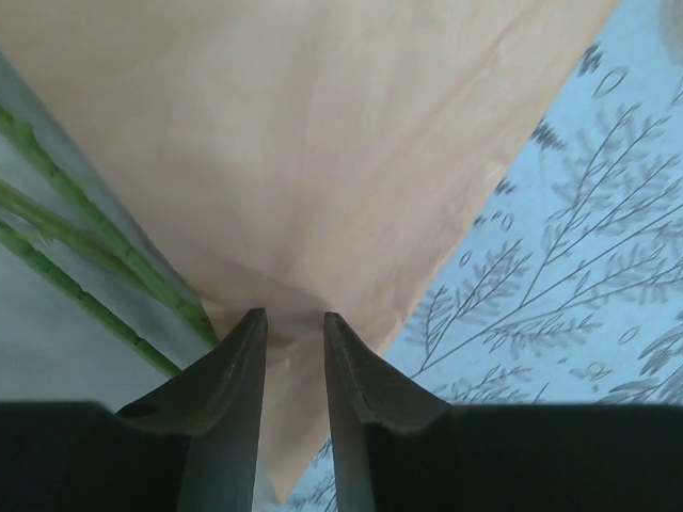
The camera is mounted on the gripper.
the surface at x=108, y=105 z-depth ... 0.117 m.
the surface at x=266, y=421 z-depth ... 0.166 m.
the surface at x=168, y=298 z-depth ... 0.141 m.
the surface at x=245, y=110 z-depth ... 0.122 m.
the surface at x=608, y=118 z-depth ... 0.137 m.
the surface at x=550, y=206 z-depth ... 0.146 m.
